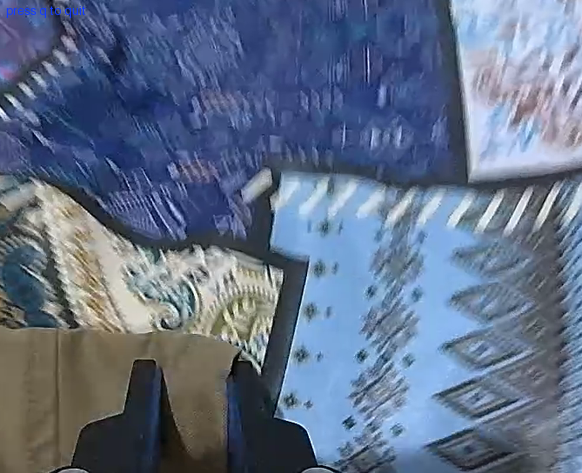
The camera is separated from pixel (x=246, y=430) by 91 millimetres.
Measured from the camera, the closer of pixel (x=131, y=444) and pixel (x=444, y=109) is pixel (x=131, y=444).
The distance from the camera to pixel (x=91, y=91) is 224 millimetres.
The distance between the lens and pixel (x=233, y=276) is 173 millimetres.
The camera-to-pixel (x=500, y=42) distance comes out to 197 millimetres.
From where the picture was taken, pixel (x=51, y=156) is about 179 millimetres away.
